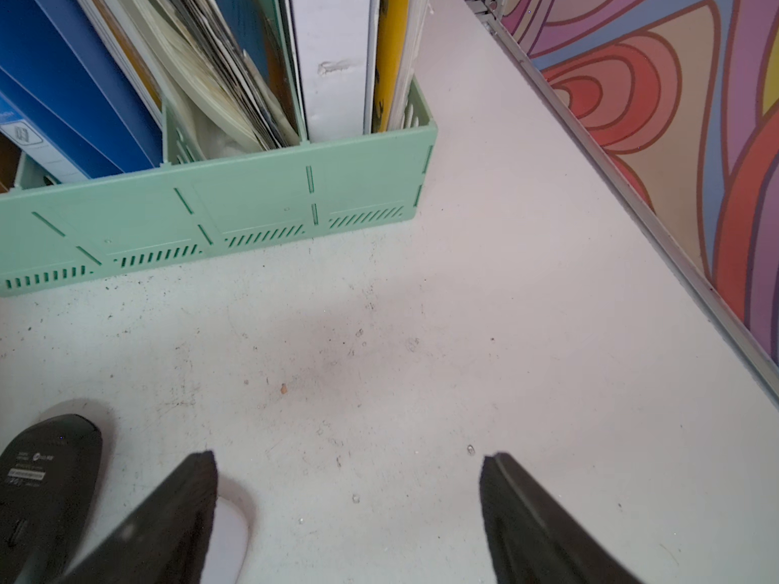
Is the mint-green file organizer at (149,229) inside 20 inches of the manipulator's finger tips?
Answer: yep
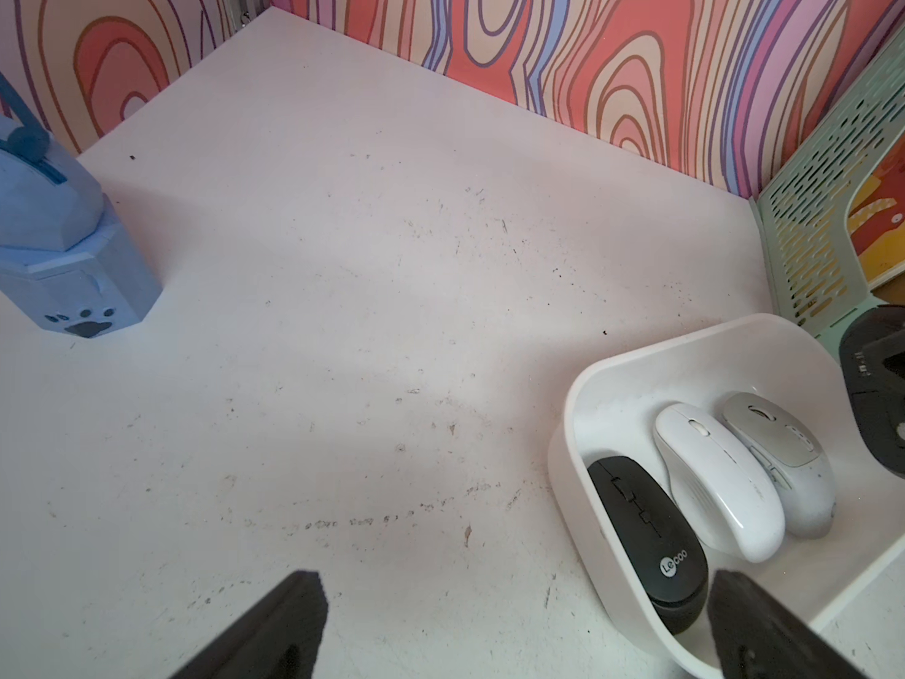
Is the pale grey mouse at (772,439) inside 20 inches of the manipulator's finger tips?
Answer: yep
